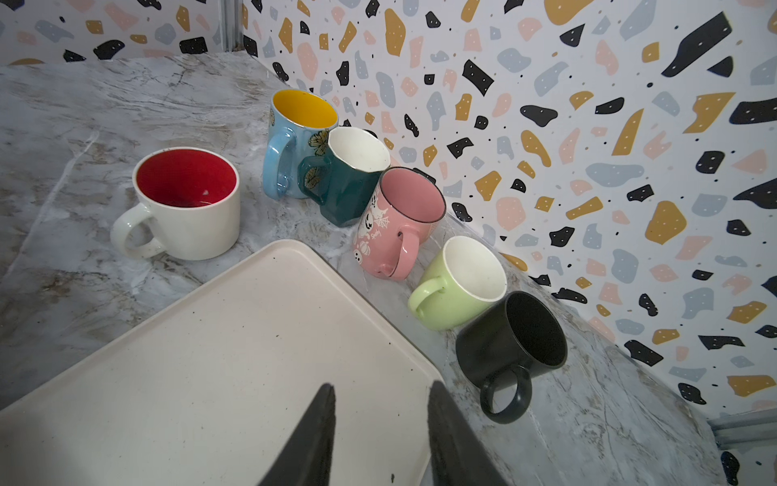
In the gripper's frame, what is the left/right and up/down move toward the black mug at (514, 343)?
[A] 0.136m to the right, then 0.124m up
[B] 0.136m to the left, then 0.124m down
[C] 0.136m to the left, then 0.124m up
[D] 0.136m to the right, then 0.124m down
D
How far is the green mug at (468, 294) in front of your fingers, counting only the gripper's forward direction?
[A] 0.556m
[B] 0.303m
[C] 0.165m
C
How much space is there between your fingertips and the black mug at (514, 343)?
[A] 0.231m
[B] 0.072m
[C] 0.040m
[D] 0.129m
A
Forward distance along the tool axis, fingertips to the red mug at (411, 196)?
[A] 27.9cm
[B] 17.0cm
A
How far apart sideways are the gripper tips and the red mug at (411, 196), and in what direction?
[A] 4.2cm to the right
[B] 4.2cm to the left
A
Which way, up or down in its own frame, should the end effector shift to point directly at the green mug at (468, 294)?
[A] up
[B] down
B
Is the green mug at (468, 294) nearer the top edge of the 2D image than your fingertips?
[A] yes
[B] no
A
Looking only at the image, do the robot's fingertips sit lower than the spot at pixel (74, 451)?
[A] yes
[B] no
B
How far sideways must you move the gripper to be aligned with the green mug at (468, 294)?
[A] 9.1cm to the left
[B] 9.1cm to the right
B
